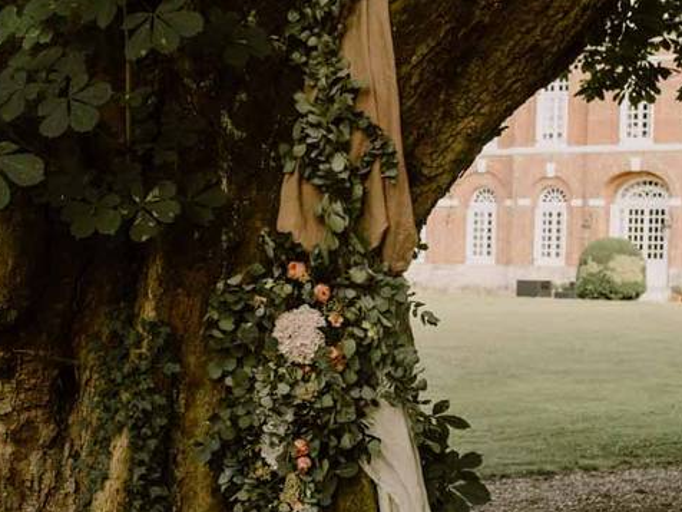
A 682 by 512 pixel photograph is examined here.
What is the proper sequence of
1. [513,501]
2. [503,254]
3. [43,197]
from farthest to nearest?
[503,254]
[513,501]
[43,197]

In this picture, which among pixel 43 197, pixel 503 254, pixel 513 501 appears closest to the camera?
pixel 43 197

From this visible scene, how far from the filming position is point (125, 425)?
4.18 meters

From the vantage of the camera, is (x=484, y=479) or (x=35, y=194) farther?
(x=484, y=479)

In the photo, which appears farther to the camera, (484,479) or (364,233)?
(484,479)

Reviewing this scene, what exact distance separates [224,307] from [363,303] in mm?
465

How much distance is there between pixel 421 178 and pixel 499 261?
41854 millimetres

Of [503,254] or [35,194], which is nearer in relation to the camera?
[35,194]

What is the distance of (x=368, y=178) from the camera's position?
414 centimetres

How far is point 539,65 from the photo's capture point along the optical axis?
4119 millimetres

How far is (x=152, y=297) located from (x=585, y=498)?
7088mm

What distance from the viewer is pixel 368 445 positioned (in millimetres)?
4106

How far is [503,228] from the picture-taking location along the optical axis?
150ft

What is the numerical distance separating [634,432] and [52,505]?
11016 mm

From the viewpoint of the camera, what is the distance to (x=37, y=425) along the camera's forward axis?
170 inches

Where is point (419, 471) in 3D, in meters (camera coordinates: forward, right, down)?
(4.21, 0.26, 0.73)

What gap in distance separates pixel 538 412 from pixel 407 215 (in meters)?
12.1

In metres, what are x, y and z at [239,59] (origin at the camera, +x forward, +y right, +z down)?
(3.86, -0.32, -0.62)

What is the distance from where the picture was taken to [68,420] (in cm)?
437

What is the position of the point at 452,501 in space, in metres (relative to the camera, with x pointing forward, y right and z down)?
(4.49, 0.40, 0.88)

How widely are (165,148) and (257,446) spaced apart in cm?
103

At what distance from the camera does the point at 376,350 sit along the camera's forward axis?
4.14m

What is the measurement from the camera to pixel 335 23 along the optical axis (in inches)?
164
